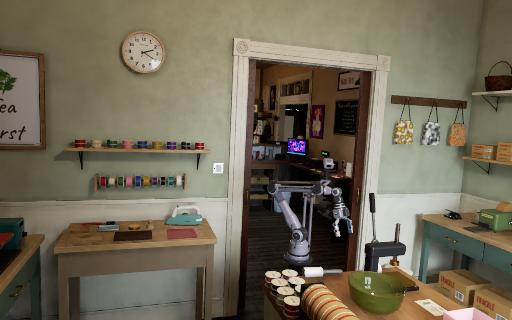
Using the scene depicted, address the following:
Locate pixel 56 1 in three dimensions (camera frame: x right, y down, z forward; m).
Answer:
(-1.360, -1.081, 2.400)

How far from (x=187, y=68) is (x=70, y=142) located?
3.310 ft

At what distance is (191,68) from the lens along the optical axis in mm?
2718

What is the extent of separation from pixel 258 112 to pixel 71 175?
6.792 m

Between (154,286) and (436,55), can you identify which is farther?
(436,55)

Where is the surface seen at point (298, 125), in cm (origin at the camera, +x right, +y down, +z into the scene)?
(136.3, -110.7, 1129.3)

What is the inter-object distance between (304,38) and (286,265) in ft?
8.462

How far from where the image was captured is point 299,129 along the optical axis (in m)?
11.342

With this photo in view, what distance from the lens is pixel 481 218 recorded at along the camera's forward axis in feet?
9.783

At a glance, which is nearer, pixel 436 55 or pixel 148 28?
pixel 148 28

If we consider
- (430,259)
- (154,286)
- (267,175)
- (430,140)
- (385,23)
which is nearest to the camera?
(154,286)

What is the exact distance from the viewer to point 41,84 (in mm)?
2413

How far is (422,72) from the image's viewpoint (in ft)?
10.998

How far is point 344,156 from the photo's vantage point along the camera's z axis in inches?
229.88

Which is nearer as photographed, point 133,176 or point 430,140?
point 133,176

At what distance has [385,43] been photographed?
3.195 m

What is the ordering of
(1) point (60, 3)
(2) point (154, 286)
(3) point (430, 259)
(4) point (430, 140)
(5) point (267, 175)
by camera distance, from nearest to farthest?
(1) point (60, 3) < (2) point (154, 286) < (4) point (430, 140) < (3) point (430, 259) < (5) point (267, 175)

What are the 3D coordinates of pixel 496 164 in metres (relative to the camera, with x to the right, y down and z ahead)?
(2.261, 0.042, 3.309)

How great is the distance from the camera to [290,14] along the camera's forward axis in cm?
289.8

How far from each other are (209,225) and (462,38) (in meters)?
3.007

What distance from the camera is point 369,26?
3125 mm

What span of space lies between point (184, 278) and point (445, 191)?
2716 mm

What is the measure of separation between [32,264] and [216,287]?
139.7 cm
